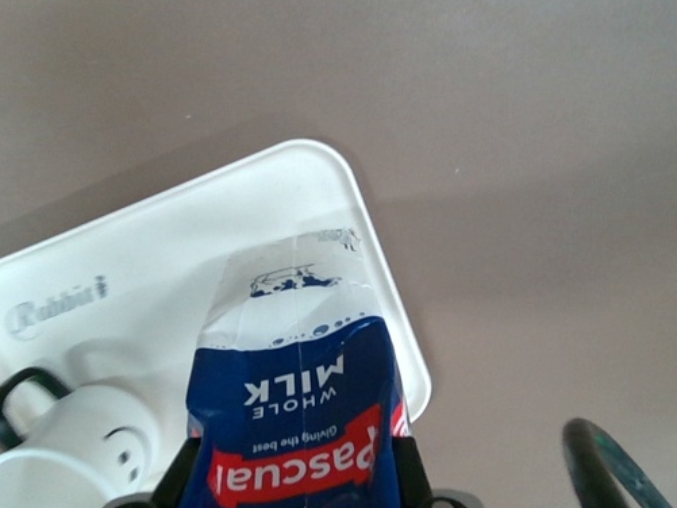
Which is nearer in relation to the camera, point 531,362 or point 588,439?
point 588,439

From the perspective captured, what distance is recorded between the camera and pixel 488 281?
359 millimetres

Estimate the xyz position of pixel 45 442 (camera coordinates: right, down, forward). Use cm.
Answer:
(-17.9, 11.5, 31.2)

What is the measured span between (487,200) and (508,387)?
5.59 inches

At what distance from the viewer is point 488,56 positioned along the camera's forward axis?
1.043 feet

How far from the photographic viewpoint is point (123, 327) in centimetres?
37.1

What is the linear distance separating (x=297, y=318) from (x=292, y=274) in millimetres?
28

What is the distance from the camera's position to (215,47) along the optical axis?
1.053ft

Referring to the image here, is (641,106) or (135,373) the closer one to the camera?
(641,106)

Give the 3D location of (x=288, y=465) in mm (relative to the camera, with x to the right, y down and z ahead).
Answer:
(-13, 53, 129)

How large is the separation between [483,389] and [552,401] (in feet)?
0.174

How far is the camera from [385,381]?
14.7 centimetres

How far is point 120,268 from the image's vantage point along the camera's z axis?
35.8 centimetres

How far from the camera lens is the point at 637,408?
1.265ft

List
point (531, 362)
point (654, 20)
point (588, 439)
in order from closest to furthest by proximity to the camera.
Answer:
point (588, 439)
point (654, 20)
point (531, 362)

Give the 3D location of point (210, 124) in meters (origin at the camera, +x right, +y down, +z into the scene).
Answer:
(-0.082, -0.082, 0.334)

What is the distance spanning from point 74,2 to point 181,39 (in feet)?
0.220

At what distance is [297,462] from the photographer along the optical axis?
0.130m

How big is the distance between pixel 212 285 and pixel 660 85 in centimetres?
31.1

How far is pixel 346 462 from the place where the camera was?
0.128m

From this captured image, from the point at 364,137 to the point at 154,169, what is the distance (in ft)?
0.454

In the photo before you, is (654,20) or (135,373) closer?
(654,20)

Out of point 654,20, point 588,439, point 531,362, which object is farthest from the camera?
point 531,362
